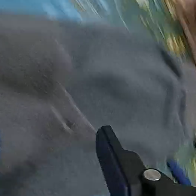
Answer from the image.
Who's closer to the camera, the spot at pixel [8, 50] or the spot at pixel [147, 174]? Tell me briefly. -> Closer: the spot at pixel [147, 174]
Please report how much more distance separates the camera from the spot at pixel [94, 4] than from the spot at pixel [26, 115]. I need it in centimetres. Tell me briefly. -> Roughly 11.1 centimeters farther from the camera.
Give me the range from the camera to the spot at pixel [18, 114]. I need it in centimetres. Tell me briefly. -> Depth: 16.1 centimeters.
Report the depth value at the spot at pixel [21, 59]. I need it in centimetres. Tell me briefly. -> The spot at pixel [21, 59] sits about 15.9 centimeters away.
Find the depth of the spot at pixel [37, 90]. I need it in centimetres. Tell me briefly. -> It's roughly 17.3 centimeters from the lens.
